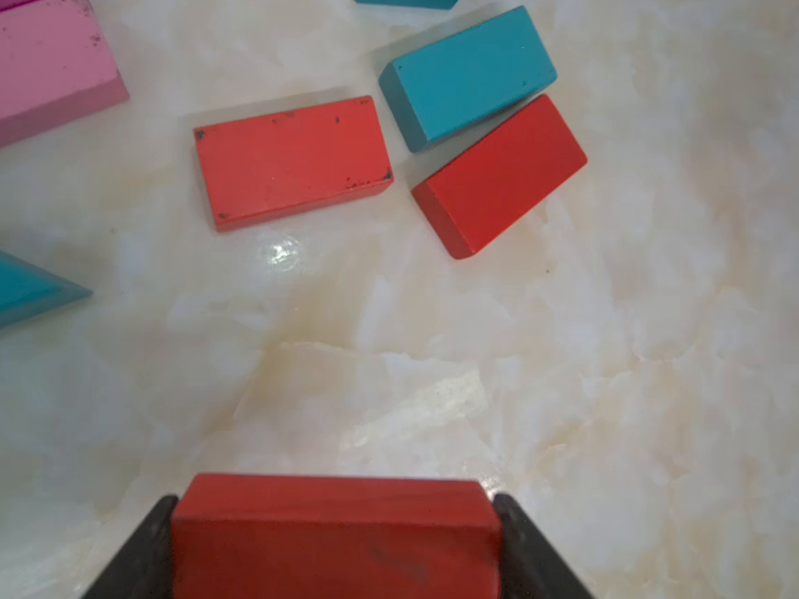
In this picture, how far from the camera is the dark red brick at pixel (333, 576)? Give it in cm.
7.9 cm
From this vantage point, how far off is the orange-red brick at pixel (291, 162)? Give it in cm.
14.8 cm
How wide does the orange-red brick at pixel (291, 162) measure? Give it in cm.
3.0 cm
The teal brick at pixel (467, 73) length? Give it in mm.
63 mm
